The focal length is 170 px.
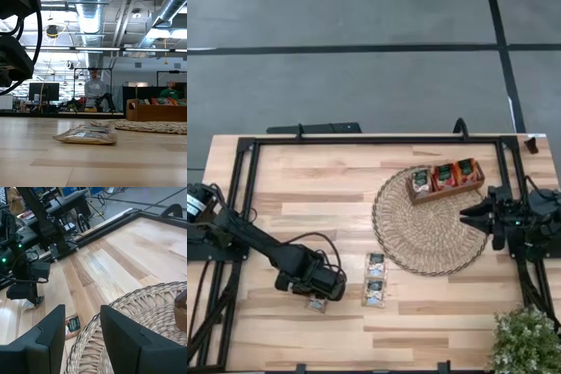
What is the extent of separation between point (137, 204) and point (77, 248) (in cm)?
341.8

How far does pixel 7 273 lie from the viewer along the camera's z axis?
37.8 centimetres

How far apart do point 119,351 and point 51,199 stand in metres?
1.257

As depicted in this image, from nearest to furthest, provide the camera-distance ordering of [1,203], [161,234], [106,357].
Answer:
1. [106,357]
2. [1,203]
3. [161,234]

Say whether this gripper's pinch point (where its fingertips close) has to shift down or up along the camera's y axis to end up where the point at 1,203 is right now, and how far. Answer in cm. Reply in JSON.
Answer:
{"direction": "up", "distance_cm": 22.1}

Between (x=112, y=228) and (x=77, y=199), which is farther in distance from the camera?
(x=77, y=199)

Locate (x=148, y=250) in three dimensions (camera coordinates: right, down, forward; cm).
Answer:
(16.3, -9.0, 53.7)

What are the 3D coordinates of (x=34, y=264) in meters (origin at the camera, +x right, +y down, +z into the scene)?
(-0.174, -0.047, 0.477)

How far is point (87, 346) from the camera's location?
0.336m

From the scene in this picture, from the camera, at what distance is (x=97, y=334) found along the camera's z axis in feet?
1.163

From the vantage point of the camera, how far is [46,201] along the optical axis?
113.1cm

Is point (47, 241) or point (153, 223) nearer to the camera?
point (153, 223)

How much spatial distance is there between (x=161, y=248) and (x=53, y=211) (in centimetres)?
80.7

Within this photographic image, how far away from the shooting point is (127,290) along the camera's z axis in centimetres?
43.3

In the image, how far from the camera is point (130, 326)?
0.077 metres

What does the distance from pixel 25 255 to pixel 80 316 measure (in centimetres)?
22.2

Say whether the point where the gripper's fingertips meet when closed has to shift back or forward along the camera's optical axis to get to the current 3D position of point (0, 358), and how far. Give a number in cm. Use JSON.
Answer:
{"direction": "back", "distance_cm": 7.6}

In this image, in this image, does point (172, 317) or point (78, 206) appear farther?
point (78, 206)

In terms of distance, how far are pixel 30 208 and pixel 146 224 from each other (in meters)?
0.445

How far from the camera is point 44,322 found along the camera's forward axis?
0.075 m

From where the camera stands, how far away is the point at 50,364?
5.9 centimetres

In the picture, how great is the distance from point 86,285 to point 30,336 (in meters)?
0.448

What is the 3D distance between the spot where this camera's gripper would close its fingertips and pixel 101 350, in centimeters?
24.0

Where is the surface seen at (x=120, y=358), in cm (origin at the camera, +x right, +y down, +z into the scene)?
(1.2, 3.5, 7.8)

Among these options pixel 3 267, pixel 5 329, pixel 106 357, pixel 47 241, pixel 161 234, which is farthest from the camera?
pixel 47 241

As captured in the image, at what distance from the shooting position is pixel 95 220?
3.538m

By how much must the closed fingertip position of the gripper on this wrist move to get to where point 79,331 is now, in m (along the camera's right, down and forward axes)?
(-0.025, 0.095, 0.269)
